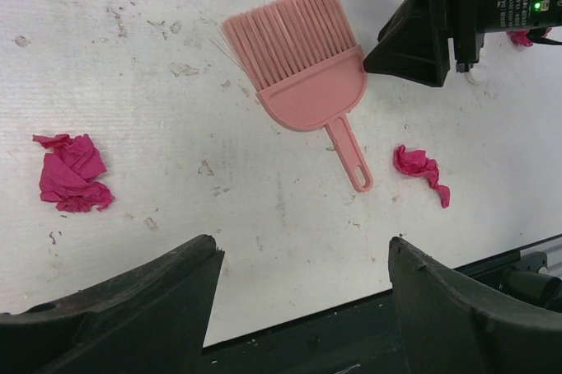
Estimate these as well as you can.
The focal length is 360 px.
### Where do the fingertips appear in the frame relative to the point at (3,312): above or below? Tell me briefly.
In the frame, the fingertips are above the point at (3,312).

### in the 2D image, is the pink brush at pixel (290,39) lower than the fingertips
No.

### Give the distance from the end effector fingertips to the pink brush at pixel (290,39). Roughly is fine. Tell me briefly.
Distance from the fingertips to the pink brush: 240mm.

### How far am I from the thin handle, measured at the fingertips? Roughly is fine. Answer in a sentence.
From the end effector fingertips to the thin handle it is 223mm.

